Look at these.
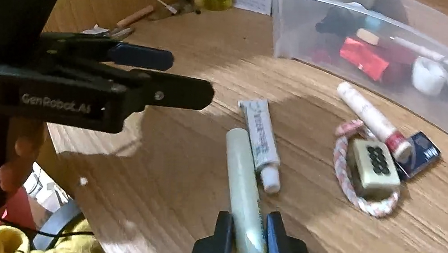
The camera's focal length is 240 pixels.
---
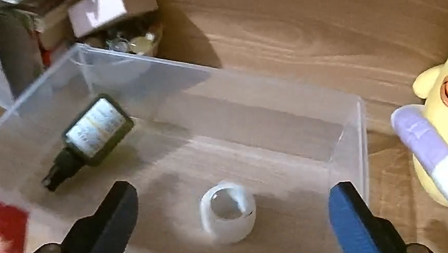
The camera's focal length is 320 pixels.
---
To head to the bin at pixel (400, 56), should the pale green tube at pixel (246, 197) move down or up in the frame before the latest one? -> up
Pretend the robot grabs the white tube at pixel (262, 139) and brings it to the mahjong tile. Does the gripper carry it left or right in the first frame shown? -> right
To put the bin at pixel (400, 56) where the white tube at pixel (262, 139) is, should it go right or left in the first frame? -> left
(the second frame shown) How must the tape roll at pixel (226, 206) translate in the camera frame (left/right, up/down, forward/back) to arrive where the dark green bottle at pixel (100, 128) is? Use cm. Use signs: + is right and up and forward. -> -10.2, +5.4, +1.9
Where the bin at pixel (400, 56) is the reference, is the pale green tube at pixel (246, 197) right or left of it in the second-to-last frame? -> left
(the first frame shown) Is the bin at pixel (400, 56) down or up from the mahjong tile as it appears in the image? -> up
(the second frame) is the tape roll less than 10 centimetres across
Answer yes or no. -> Yes
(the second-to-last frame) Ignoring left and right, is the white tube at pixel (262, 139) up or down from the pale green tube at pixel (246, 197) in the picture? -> up
